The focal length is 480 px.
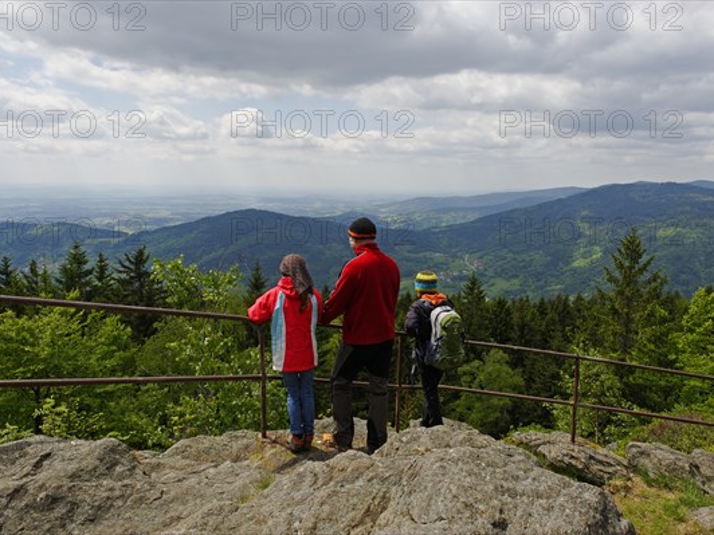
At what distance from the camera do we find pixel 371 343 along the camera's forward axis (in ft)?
17.4

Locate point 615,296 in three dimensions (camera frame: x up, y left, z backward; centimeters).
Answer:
(-214, -1860, -3404)

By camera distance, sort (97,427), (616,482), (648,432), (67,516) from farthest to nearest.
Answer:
(97,427)
(648,432)
(616,482)
(67,516)

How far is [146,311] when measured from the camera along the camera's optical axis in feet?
16.1

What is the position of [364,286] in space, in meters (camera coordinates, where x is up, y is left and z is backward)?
(-0.21, -0.08, -5.22)

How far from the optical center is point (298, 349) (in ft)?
17.4

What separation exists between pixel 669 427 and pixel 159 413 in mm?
20706

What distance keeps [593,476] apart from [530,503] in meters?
3.44

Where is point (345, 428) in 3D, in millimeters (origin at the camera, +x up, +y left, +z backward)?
(-1917, 135, -5657)

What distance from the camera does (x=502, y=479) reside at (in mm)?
3577

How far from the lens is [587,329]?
39.1 meters

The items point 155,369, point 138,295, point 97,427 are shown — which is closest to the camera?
point 97,427

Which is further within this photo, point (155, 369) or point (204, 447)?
point (155, 369)

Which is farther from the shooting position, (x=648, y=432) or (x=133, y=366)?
(x=133, y=366)

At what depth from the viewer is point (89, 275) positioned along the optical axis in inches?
1771

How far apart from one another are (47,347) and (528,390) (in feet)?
151

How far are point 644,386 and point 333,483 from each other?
116ft

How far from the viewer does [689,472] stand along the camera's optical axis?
6.28 m

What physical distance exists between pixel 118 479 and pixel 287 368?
189 centimetres

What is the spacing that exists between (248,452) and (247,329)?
3592cm

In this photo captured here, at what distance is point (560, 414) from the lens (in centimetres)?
3355

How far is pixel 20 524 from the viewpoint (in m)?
3.76

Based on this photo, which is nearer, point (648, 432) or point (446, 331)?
point (446, 331)
